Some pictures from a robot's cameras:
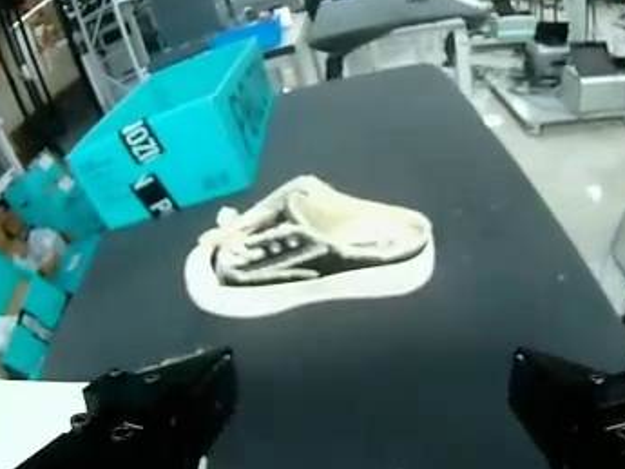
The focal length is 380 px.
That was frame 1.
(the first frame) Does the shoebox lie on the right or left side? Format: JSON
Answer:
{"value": "left"}
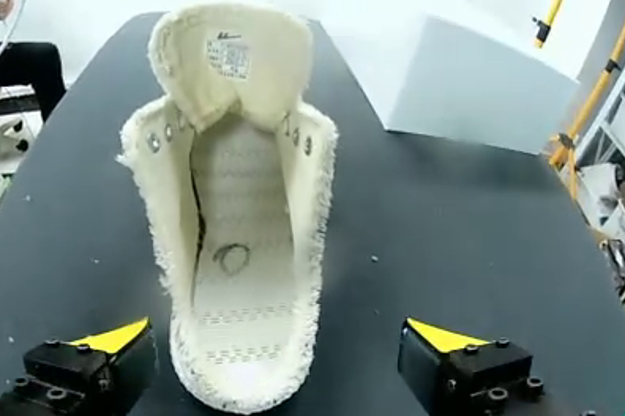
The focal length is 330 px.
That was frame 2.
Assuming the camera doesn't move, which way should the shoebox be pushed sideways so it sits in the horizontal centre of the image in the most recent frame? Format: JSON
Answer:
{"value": "left"}
